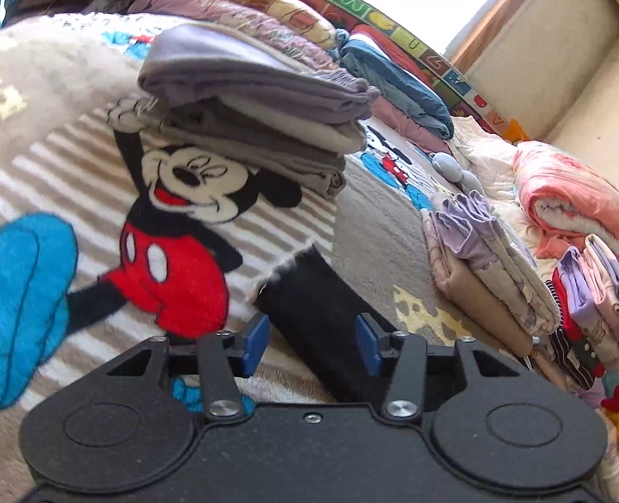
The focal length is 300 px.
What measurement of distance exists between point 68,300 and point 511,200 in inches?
51.95

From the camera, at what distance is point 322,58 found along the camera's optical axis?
907 millimetres

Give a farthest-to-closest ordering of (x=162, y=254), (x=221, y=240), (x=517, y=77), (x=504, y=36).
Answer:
1. (x=517, y=77)
2. (x=504, y=36)
3. (x=221, y=240)
4. (x=162, y=254)

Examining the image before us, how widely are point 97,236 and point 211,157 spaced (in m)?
0.156

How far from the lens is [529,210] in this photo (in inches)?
28.89

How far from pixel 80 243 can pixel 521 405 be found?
8.82 inches

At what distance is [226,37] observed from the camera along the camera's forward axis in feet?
0.970

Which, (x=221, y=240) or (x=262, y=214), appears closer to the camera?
(x=221, y=240)

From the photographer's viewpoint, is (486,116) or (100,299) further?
(486,116)

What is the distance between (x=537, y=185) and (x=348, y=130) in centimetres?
74.0

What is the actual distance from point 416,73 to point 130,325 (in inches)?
58.32

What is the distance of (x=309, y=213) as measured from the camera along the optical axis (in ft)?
1.013

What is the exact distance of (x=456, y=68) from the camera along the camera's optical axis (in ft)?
4.132

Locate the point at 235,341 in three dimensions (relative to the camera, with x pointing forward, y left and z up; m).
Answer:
(0.102, 0.026, -0.032)

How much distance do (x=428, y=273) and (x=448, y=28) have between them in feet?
5.337

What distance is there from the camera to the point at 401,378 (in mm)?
71

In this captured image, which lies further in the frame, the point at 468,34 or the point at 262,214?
the point at 468,34

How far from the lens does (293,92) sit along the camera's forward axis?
0.280m

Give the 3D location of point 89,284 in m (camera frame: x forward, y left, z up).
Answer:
(0.140, 0.128, -0.019)

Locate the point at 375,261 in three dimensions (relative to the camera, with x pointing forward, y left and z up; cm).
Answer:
(32.2, -7.2, -1.1)

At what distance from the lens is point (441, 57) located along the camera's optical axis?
3.926ft

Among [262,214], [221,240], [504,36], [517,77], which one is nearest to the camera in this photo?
[221,240]

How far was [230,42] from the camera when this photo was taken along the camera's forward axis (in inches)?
11.19
